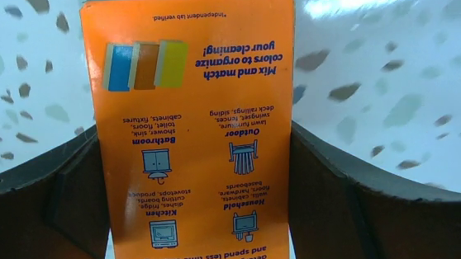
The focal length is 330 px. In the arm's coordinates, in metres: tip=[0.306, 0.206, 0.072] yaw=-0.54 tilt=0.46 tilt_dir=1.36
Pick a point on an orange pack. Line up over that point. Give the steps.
Orange pack: at (190, 65)
Spot straight below the gripper: (200, 124)
Error right in the image ~ 0.002 m
Error up in the image ~ 0.041 m
Image right, in the arm's axes = (cos(yaw), sin(yaw)) = (cos(-0.54), sin(-0.54)) = (0.858, -0.514)
Image up, in the arm's axes = (-sin(yaw), cos(yaw)) = (0.514, 0.858)
Move = error right * image right + error up * image up = 0.002 * (0.858, -0.514) + 0.041 * (0.514, 0.858) = (0.023, 0.034) m
Target = tip + move = (0.306, 0.206) + (0.023, 0.034) = (0.329, 0.240) m
Length of the move = sqrt(0.023**2 + 0.034**2) = 0.041 m
Lined up before moving (within 0.02 m)? 0.041 >= 0.02, so no
